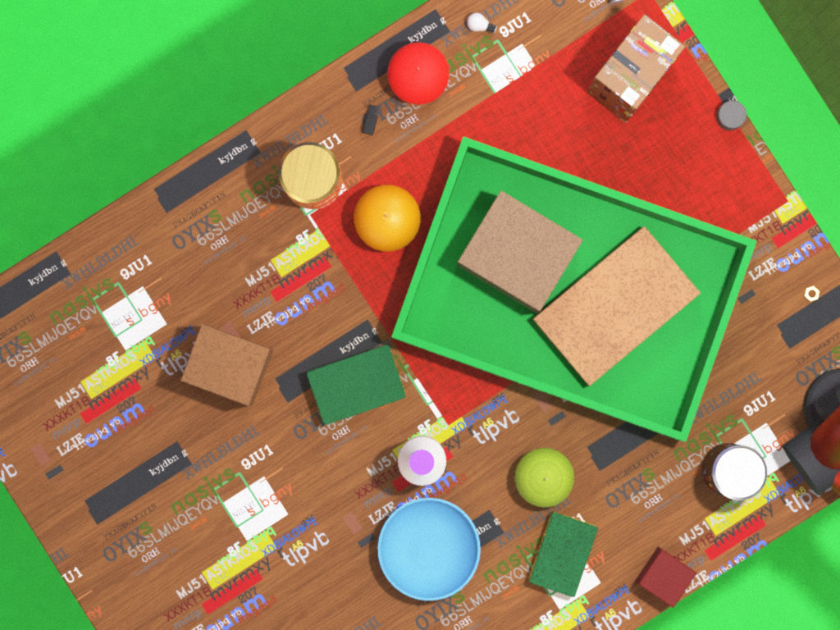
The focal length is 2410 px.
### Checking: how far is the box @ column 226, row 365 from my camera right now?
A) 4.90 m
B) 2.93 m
B

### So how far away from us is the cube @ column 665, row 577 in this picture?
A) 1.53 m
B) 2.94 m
B

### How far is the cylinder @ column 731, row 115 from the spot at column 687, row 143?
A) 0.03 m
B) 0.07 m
B

